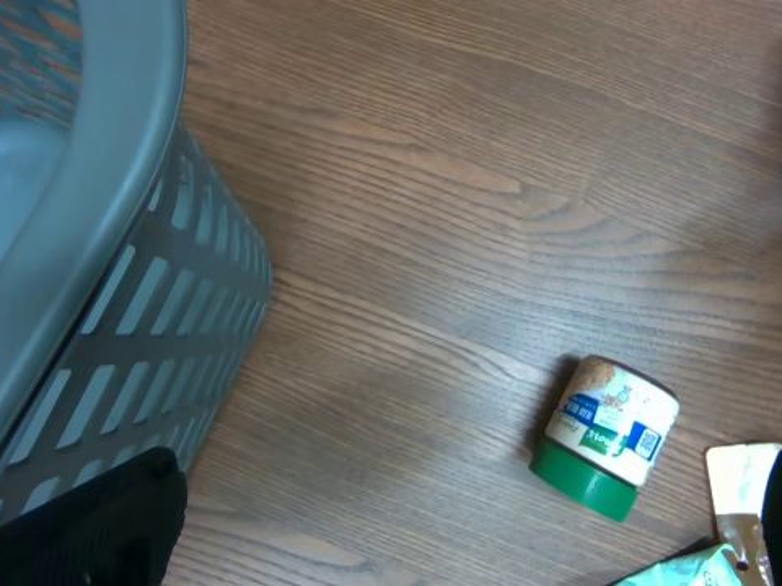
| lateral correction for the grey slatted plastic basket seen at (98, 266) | left |
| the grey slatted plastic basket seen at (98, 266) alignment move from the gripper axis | 6.6 centimeters to the left / 3.3 centimeters up |
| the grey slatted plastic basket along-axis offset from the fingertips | 2.1 centimeters |
